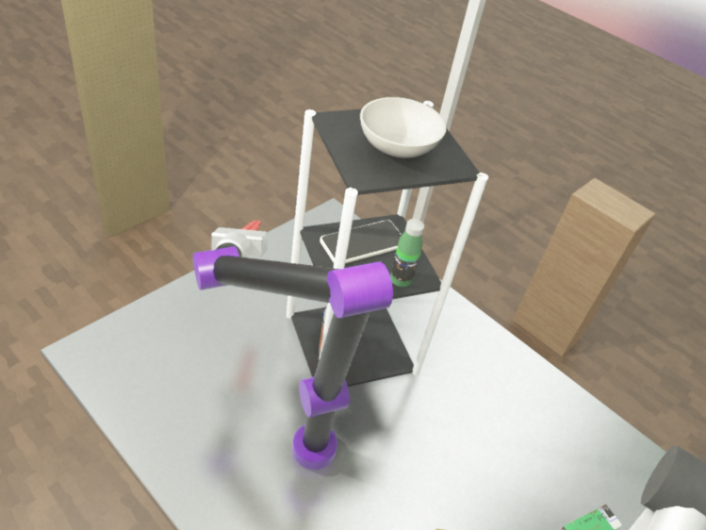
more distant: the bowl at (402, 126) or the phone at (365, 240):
phone
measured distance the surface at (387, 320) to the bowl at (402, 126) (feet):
2
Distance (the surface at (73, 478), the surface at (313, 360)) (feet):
4
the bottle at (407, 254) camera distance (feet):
4
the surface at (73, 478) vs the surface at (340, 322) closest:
surface at (340, 322)
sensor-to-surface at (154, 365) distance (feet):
4
